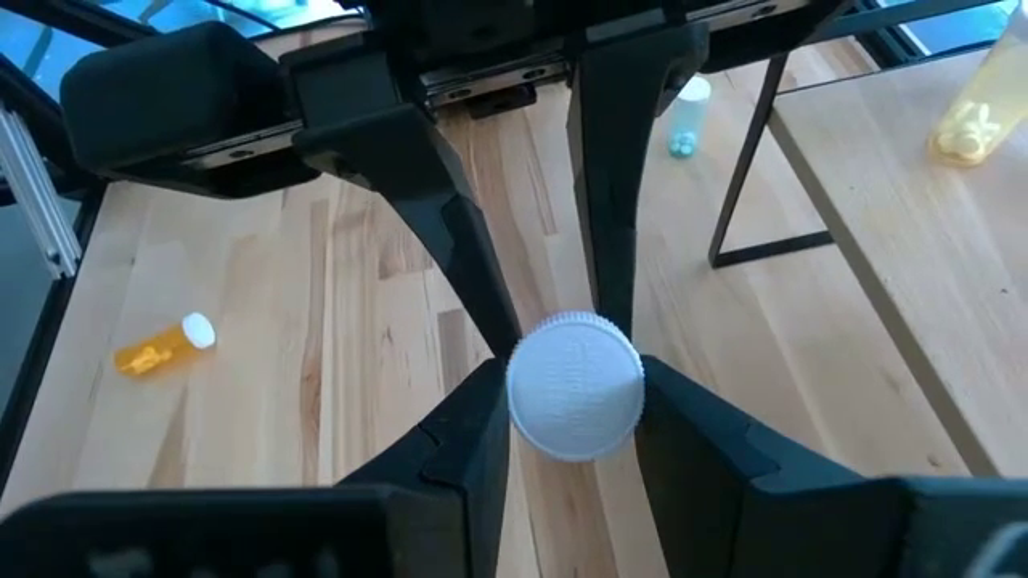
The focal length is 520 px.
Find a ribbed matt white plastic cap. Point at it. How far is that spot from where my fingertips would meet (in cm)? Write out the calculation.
Where the fingertips would meet: at (575, 377), depth ≈ 10.9 cm
Ribbed matt white plastic cap: at (575, 386), depth ≈ 9.4 cm
Forward = object depth - fingertip depth = 9.4 - 10.9 = -1.5 cm
Right of the fingertips ≈ -0.1 cm
Down from the fingertips ≈ -0.1 cm
Straight-line distance = √(forward² + right² + down²) = √((-1.5)² + (-0.1)² + (-0.1)²) = 1.5 cm
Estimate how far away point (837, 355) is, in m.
0.328
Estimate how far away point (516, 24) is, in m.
0.122
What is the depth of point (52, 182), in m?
0.464
